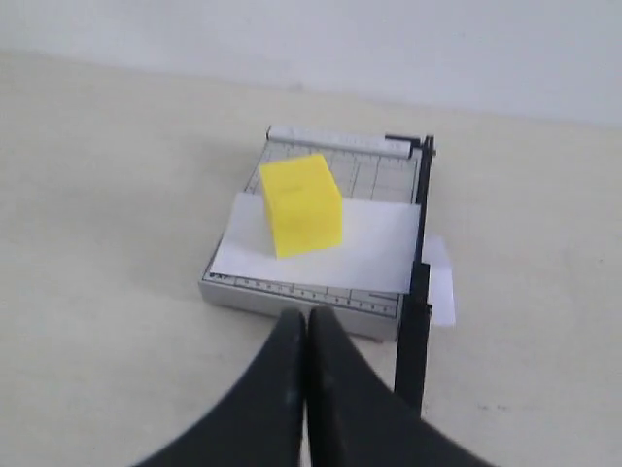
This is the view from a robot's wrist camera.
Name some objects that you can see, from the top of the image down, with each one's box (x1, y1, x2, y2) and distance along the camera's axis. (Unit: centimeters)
- black bar: [414, 137, 433, 264]; 47.5 cm
- yellow cube: [259, 154, 342, 258]; 40.1 cm
- white paper: [210, 193, 419, 293]; 43.7 cm
- white paper: [422, 235, 456, 326]; 47.9 cm
- black bar: [394, 264, 432, 416]; 34.9 cm

